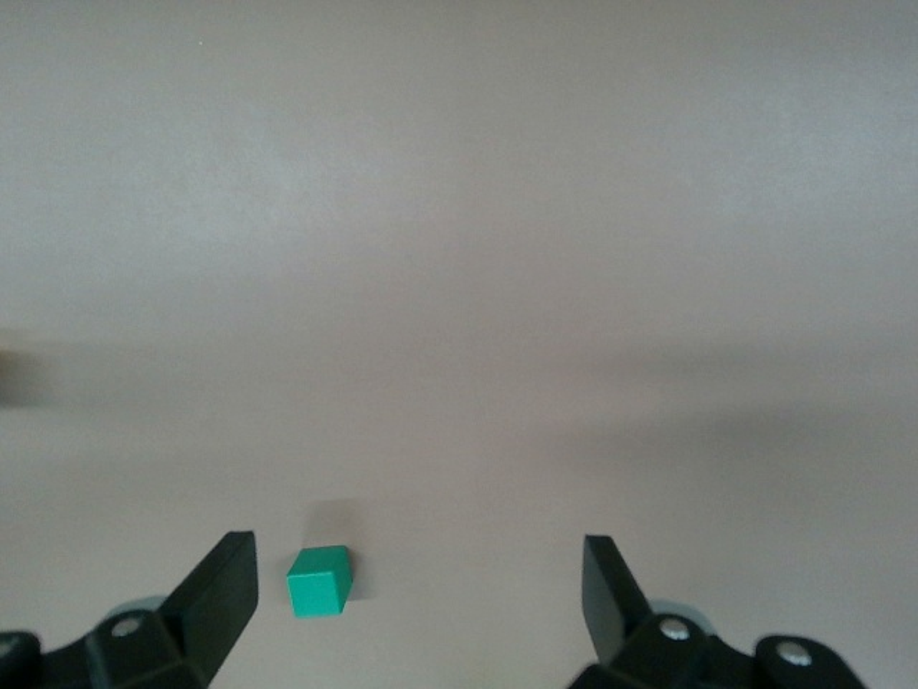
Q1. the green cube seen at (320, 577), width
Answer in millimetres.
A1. 64 millimetres

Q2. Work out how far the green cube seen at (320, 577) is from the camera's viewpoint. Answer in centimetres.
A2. 54.0 centimetres

